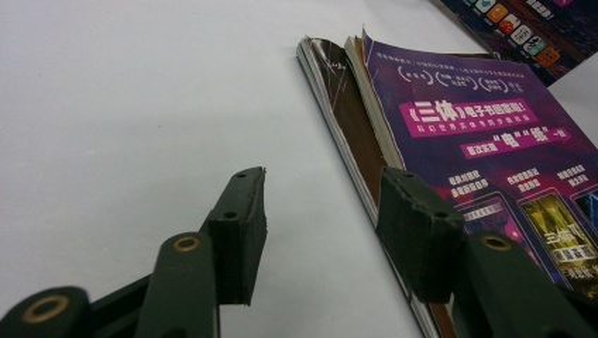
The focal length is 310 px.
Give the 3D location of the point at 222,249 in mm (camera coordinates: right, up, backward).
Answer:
(-18, -19, -72)

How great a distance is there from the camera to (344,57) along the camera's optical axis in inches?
8.23

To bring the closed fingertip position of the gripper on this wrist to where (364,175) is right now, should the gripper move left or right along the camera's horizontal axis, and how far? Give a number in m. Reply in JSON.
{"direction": "right", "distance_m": 0.025}

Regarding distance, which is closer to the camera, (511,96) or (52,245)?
(52,245)

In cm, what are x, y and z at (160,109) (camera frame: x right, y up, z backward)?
(-7.1, 3.1, -15.6)

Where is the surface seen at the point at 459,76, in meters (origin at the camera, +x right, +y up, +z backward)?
(0.122, 0.070, -0.231)

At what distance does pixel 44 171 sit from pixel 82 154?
0.015m

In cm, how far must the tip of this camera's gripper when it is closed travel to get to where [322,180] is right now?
4.7

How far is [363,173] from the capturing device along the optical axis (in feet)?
0.525

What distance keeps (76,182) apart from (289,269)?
0.313ft

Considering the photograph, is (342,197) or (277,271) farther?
(342,197)

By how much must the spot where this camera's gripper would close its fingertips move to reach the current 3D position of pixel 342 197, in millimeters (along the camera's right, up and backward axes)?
(13, -7, -45)

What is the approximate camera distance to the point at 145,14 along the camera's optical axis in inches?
7.46

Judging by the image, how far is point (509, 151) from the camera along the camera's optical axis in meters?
0.203

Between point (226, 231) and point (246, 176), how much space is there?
0.091ft

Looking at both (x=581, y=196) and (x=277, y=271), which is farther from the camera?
(x=581, y=196)

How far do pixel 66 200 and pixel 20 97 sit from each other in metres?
0.059

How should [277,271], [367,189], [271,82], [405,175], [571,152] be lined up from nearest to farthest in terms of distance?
[405,175]
[277,271]
[367,189]
[271,82]
[571,152]

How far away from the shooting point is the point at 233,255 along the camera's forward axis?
0.237 ft

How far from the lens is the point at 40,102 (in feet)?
0.456

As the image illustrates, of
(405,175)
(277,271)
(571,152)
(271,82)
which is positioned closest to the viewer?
(405,175)

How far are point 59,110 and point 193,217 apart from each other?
81mm

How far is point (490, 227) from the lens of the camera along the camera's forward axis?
0.165m

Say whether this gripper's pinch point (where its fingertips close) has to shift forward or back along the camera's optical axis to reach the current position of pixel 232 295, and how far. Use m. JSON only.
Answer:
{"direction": "back", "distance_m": 0.039}

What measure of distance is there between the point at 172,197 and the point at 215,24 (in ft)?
0.424

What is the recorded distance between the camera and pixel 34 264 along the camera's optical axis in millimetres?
106

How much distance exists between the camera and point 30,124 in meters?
0.132
